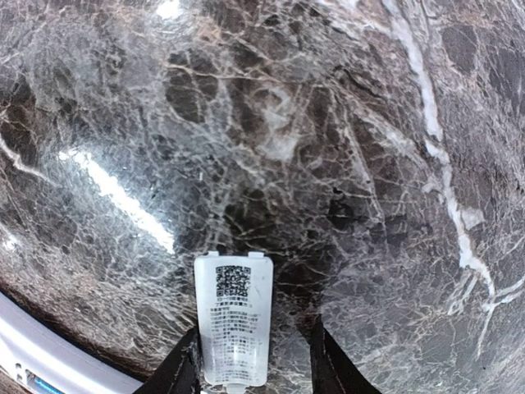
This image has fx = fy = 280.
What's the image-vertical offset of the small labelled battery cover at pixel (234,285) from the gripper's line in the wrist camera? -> 2.8 centimetres up in the tool frame.
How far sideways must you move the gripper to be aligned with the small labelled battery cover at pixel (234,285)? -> 0.7 centimetres to the left, approximately.
